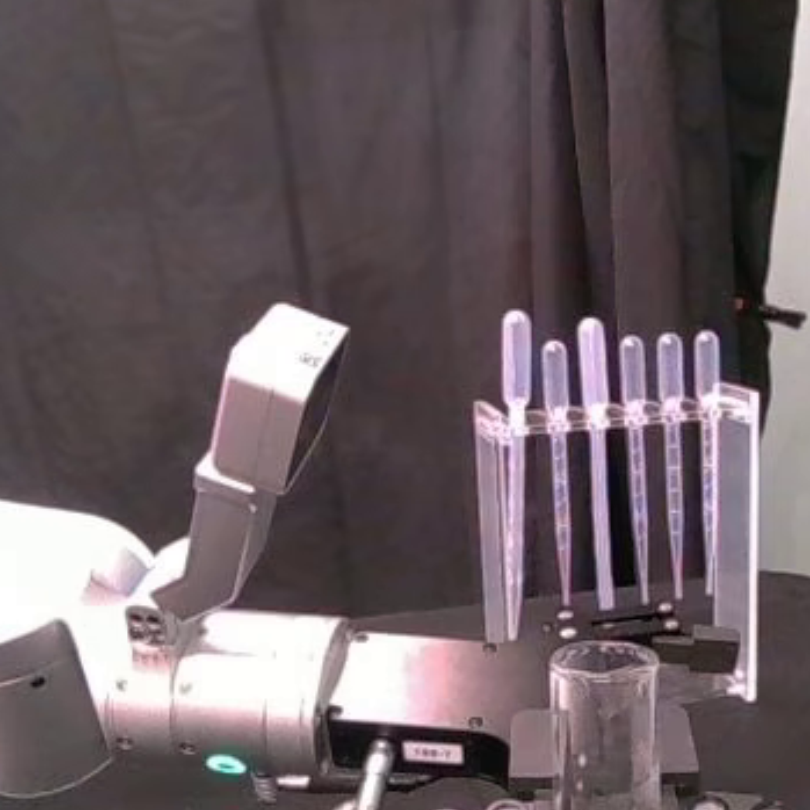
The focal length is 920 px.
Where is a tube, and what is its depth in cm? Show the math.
Position in the image: (606, 776)
Edge pixels: (554, 800), (661, 799)
Apparent size = √((661 - 554)² + (800 - 799)²) = 107 px
Real size ≈ 1.7 cm
Distance = focal length · real size / apparent size = 920 · 1.7 / 107 = 14.6 cm
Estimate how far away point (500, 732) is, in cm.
31.1
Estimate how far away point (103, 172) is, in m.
1.13
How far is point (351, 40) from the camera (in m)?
1.11
